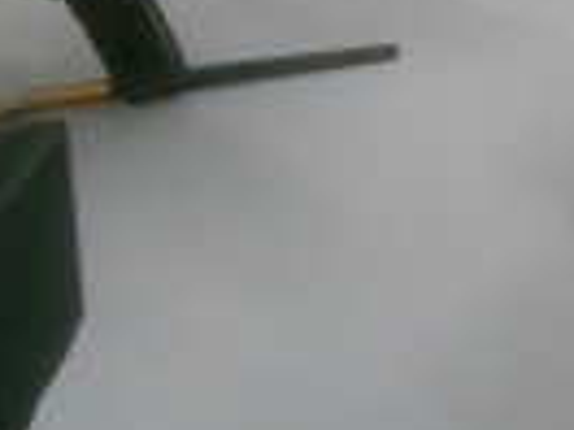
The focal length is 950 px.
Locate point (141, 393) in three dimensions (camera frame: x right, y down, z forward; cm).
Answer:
(-3.6, 4.4, 24.6)

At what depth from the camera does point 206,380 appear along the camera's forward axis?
0.247 meters

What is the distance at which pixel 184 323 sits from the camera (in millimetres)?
262

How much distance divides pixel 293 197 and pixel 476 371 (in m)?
0.087

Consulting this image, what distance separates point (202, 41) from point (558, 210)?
0.166 m

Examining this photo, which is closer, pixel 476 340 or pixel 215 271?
pixel 476 340

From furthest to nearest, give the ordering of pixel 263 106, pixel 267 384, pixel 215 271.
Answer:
pixel 263 106 > pixel 215 271 > pixel 267 384

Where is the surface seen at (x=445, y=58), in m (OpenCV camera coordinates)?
(0.061, -0.060, 0.355)

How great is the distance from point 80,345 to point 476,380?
0.343 ft

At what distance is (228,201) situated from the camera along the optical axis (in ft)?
0.987

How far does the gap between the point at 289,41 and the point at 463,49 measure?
0.069 m

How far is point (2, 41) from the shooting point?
0.393m

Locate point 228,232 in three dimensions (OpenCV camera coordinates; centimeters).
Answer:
(-1.7, 0.5, 29.0)

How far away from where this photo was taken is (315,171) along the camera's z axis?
1.013 feet

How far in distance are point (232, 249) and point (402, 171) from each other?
62mm

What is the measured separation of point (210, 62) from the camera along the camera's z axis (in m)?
0.367

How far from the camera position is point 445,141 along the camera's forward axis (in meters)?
0.315

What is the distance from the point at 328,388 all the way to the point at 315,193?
0.077 meters

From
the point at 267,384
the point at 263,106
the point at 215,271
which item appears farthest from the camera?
the point at 263,106

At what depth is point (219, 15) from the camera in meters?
0.396

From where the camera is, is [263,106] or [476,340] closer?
[476,340]

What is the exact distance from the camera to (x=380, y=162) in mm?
308

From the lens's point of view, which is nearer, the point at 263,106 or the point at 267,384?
the point at 267,384
